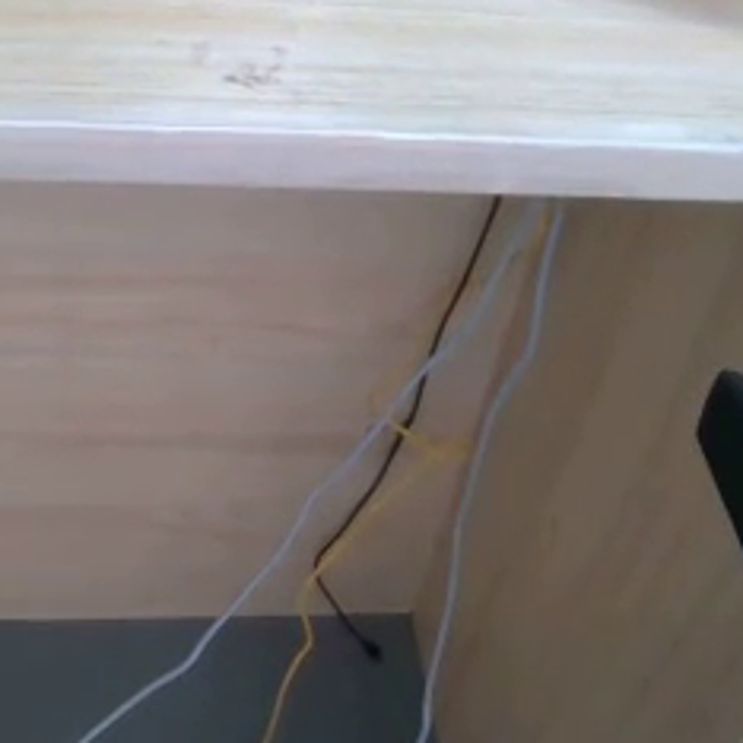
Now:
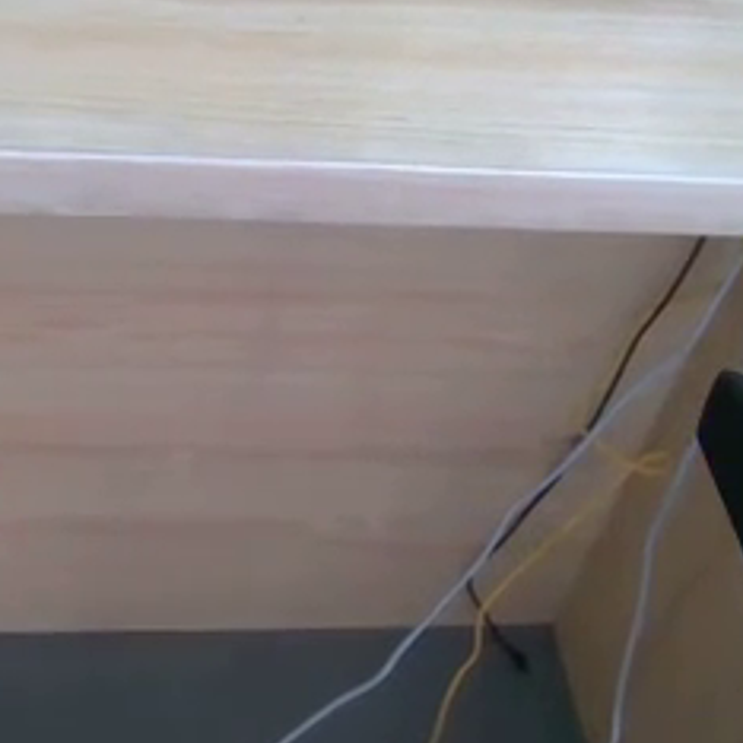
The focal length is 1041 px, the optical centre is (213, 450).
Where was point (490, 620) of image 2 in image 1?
[339, 609]
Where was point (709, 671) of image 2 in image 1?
[515, 657]
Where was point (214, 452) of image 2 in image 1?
[35, 438]
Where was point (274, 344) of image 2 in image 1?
[75, 329]
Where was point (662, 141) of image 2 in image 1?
[19, 88]
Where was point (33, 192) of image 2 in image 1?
out of view
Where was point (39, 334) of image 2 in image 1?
out of view
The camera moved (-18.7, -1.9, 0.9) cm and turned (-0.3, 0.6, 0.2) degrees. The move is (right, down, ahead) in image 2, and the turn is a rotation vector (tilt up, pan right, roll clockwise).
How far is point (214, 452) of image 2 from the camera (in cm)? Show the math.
Same point in image 1: (35, 438)
Lens distortion: small
Without the rotation = (35, 438) rotated by (0.3, -0.6, -0.2) degrees = (24, 433)
Parallax in x = 24 - 214 = -190 px
Pixels from centre = 24 - 213 = -189 px
Depth = (focal length * move right - pixels from centre * move ahead) / parallax = (1041 * (-18.7) - (-189) * 0.9) / (-190) = (-19466.7 - (-170.1)) / (-190) = -19296.6 / (-190) = 101.6 cm
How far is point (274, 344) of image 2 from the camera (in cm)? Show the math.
Same point in image 1: (75, 329)
Lens distortion: small
Without the rotation = (75, 329) rotated by (0.3, -0.6, -0.2) degrees = (63, 324)
Parallax in x = 63 - 274 = -211 px
Pixels from centre = 63 - 213 = -150 px
Depth = (focal length * move right - pixels from centre * move ahead) / parallax = (1041 * (-18.7) - (-150) * 0.9) / (-211) = (-19466.7 - (-135)) / (-211) = -19331.7 / (-211) = 91.6 cm
